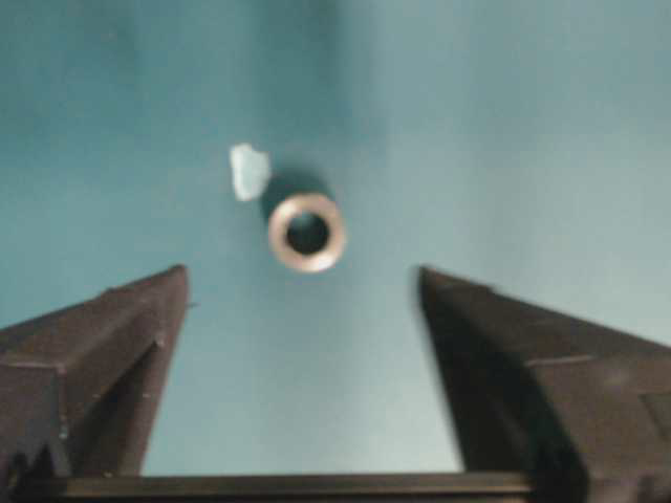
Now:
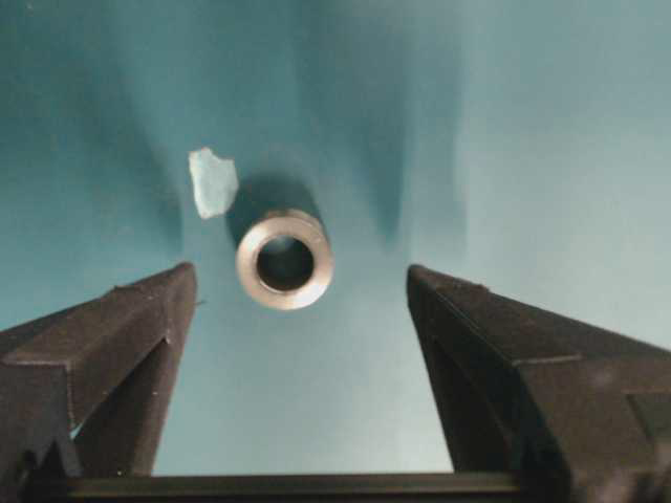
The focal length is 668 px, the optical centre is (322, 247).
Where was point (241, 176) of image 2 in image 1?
[274, 166]
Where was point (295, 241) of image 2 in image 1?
[315, 216]
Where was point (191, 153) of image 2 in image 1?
[235, 147]
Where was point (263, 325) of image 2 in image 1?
[288, 287]
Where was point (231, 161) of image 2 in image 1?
[265, 154]
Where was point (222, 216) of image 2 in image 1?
[256, 197]
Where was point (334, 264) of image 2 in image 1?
[348, 236]
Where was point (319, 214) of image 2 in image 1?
[335, 197]
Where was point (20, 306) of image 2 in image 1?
[93, 270]
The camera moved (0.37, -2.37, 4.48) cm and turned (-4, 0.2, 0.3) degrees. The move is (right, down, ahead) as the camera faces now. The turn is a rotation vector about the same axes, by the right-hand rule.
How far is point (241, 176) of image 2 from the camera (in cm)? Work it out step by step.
Match in image 1: (274, 166)
Lens distortion: small
Corrected for the turn = (274, 166) rotated by (4, -0.2, -0.3) degrees = (271, 118)
Shift in y = 118 − 176 = -58 px
Pixels from centre = 118 − 247 = -129 px
Depth = (focal length × move down − pixels from centre × move ahead) ÷ shift = (668 × (-2.37) − (-129) × 4.48) ÷ (-58) = (-1583.16 − (-577.92)) ÷ (-58) = -1005.24 ÷ (-58) = 17.3 cm
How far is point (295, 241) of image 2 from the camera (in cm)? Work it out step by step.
Match in image 1: (315, 216)
Lens distortion: small
Corrected for the turn = (315, 216) rotated by (4, -0.2, -0.3) degrees = (312, 169)
Shift in y = 169 − 241 = -72 px
Pixels from centre = 169 − 247 = -78 px
Depth = (focal length × move down − pixels from centre × move ahead) ÷ shift = (668 × (-2.37) − (-78) × 4.48) ÷ (-72) = (-1583.16 − (-349.44)) ÷ (-72) = -1233.72 ÷ (-72) = 17.1 cm
